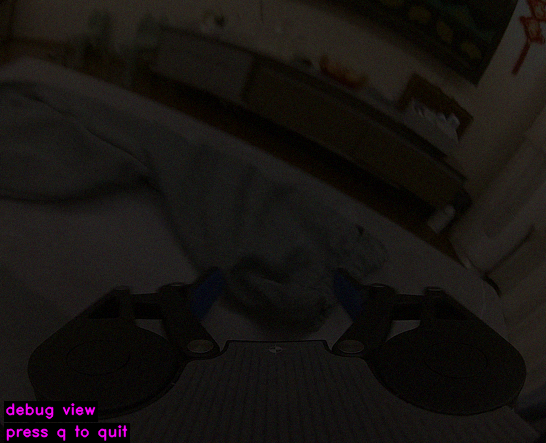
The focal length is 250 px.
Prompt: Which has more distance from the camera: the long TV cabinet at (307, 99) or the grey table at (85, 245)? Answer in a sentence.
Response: Comparing the grey table at (85, 245) with the long TV cabinet at (307, 99), the object at greater depth is the long TV cabinet.

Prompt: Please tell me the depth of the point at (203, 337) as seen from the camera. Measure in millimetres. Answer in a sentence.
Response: The point at (203, 337) has a depth from the camera of 62 mm.

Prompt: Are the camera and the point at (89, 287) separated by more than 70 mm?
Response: yes

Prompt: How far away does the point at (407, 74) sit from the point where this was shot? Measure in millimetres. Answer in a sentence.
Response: The range from the camera to the point at (407, 74) is 1045 mm.

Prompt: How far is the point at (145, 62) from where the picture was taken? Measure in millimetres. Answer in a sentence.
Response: The camera's distance to the point at (145, 62) comes out to 1231 mm.

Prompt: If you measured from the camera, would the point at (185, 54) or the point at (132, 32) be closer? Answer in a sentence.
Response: For the point at (185, 54) versus the point at (132, 32), closer to the camera is the point at (185, 54).

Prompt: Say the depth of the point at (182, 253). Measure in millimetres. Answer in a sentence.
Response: The distance between the lens and the point at (182, 253) is 175 mm.

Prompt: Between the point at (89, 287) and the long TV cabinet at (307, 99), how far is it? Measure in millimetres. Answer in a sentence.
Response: A straight line from the long TV cabinet at (307, 99) to the point at (89, 287) would be 1053 mm long.

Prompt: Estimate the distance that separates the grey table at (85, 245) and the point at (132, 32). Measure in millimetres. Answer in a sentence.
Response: The actual distance between the grey table at (85, 245) and the point at (132, 32) is close to 2095 mm.

